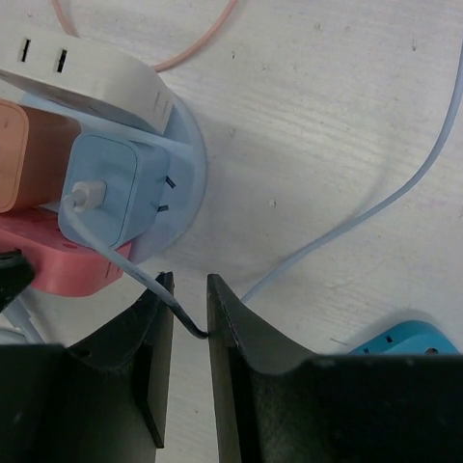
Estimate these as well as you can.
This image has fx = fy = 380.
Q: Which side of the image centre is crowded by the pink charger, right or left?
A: Left.
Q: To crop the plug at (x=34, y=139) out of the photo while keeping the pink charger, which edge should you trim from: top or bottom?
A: Top.
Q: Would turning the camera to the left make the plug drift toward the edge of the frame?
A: No.
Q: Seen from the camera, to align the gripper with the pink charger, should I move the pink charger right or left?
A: Right.
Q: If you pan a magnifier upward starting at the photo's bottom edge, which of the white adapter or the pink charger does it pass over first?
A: The pink charger.
